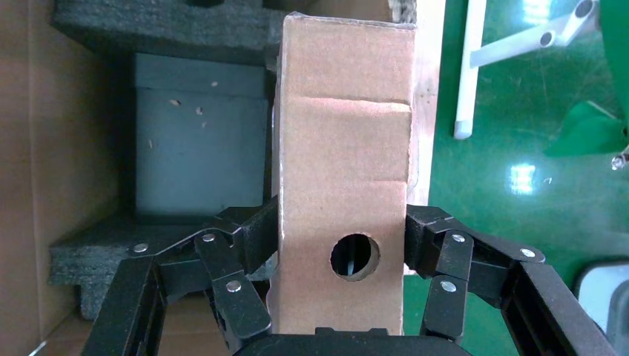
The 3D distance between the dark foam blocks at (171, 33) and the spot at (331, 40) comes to 276 millimeters.
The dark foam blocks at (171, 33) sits 328 millimeters from the camera.
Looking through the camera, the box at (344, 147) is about 125 millimeters away.
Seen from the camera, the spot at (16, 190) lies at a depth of 283 millimeters.
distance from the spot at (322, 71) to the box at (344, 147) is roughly 30 millimeters
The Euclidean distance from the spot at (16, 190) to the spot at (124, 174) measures 174 millimeters.
